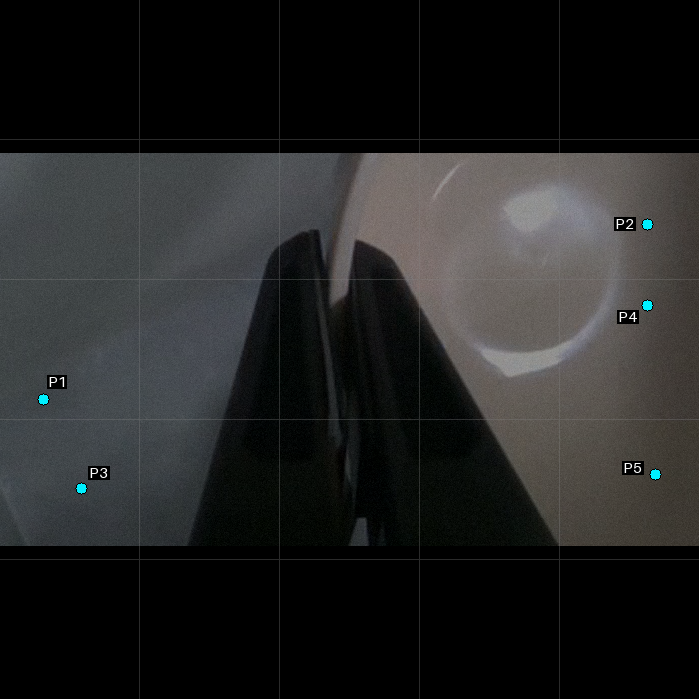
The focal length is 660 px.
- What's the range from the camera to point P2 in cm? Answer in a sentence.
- Point P2 has a depth from the camera of 17 centimeters.
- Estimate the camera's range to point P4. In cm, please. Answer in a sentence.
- Along the camera's viewing axis, point P4 is 18 centimeters out.
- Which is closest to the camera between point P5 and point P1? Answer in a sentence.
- Of the two, point P5 and point P1, the one nearest the camera is point P5.
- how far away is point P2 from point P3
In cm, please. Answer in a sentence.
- The distance of point P3 from point P2 is about 72 centimeters.
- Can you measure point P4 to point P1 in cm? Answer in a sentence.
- As the crow flies, point P4 to point P1 is 70 centimeters.
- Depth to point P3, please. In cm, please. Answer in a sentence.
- The range from the camera to point P3 is 75 centimeters.
